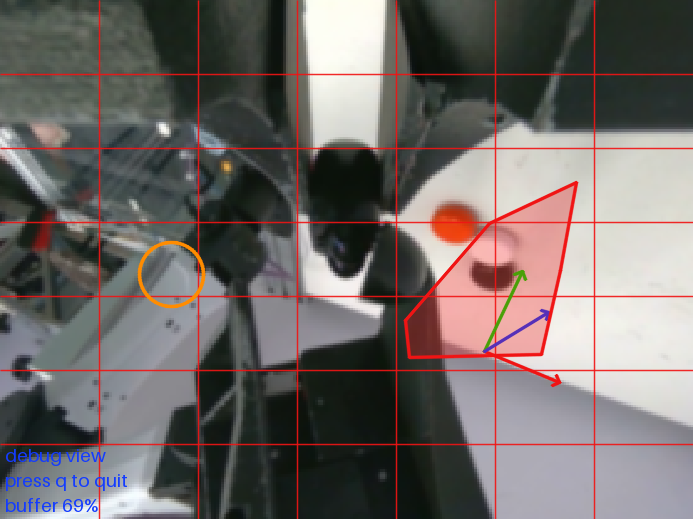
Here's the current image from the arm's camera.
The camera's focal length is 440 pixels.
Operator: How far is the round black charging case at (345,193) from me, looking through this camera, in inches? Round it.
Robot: Approximately 5 inches.
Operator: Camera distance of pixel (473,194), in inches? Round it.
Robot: Roughly 18 inches.
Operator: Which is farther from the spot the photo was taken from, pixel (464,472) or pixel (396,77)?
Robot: It would be pixel (464,472).
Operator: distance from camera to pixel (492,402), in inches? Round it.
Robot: That's 29 inches.
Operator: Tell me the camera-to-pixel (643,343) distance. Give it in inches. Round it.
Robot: It's roughly 21 inches from the lens.
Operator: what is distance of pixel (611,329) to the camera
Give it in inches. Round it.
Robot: Depth: 21 inches.
